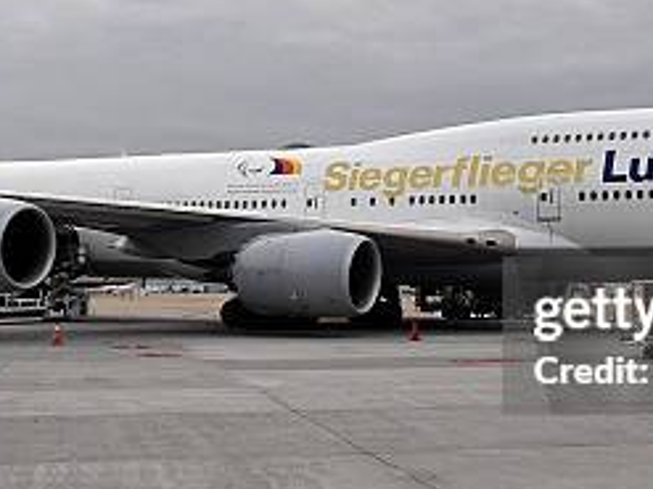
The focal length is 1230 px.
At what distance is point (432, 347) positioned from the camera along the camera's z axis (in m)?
18.8

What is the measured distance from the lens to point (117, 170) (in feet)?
93.9

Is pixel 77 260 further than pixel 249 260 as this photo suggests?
Yes

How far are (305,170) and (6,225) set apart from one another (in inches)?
271

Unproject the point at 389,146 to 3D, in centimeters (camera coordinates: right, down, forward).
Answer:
(130, -201, 2505)

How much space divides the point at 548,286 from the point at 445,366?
8111 millimetres

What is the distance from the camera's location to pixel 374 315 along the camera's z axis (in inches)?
1066

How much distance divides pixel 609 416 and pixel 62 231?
18.1m

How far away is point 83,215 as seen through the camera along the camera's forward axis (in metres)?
22.4

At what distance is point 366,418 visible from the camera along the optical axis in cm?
986

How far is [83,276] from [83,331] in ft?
10.2

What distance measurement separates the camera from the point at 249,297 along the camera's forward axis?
21.6m

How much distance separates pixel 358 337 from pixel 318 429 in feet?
42.4

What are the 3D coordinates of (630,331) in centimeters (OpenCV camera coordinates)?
(464, 133, 1869)

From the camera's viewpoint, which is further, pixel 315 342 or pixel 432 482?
pixel 315 342

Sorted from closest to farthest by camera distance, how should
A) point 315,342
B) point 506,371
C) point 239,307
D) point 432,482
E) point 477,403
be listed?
point 432,482, point 477,403, point 506,371, point 315,342, point 239,307

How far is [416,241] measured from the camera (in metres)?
22.2

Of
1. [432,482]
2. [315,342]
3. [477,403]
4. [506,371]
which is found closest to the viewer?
[432,482]

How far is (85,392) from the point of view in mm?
12254

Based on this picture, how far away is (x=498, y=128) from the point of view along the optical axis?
23.7 metres

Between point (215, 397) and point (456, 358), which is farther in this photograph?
point (456, 358)

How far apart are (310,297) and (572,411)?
35.7 ft

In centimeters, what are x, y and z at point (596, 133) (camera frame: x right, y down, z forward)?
(494, -203, 2225)
